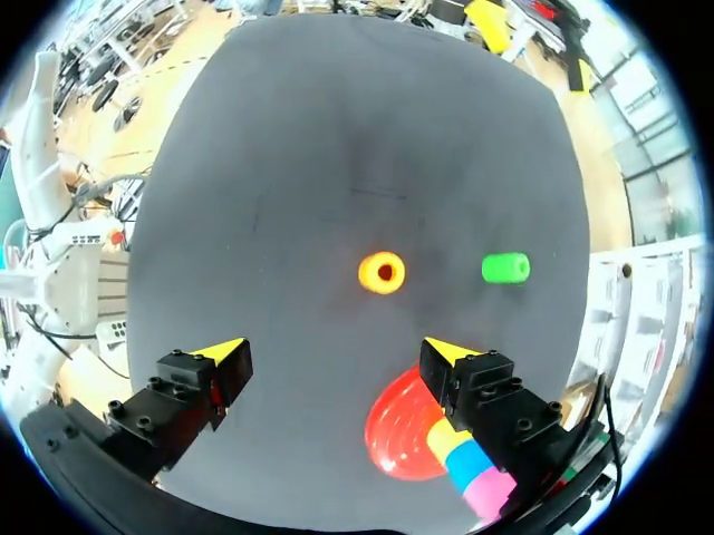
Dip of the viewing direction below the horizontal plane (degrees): 87
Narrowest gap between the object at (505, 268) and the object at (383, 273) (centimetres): 10.5
